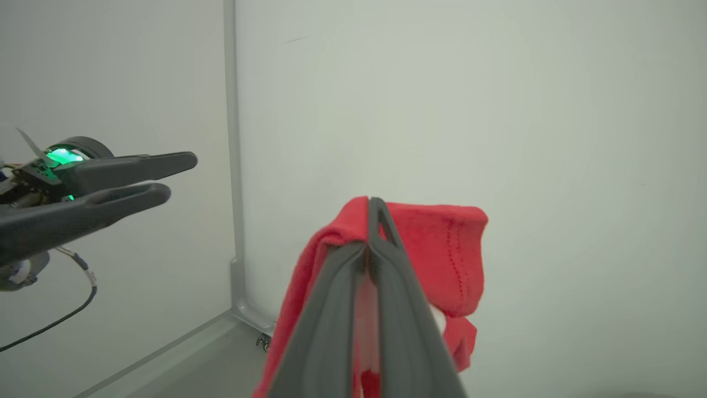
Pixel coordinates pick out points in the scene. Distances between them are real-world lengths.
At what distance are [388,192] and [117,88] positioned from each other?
0.563 metres

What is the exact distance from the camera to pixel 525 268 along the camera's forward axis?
0.451 metres

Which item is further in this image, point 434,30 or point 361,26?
point 361,26

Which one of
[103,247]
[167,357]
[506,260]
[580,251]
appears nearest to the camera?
[580,251]

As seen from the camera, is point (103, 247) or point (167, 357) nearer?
point (103, 247)

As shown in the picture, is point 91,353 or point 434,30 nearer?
point 434,30

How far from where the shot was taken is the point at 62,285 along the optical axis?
48.5cm

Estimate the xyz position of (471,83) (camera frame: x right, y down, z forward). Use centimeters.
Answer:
(19.5, -18.6, 44.8)

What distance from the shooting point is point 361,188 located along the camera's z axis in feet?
1.929

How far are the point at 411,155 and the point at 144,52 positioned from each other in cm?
57.2

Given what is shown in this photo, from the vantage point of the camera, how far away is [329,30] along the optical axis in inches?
22.12

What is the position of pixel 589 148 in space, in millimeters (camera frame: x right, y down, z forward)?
(337, -69, 383)

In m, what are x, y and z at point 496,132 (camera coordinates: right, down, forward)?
(0.231, -0.104, 0.441)

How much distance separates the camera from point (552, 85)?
1.290 feet

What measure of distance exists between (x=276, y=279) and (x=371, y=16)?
2.218 feet

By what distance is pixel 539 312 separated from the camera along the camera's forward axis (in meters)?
0.449

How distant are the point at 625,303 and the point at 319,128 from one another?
61.3 centimetres

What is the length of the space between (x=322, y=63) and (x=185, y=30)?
0.318m

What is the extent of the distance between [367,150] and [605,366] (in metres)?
0.537

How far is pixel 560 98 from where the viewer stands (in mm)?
391

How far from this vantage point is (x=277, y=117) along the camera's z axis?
0.675m

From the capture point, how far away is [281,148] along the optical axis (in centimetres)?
68.6

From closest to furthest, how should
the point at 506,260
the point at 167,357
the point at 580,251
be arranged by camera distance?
the point at 580,251 < the point at 506,260 < the point at 167,357
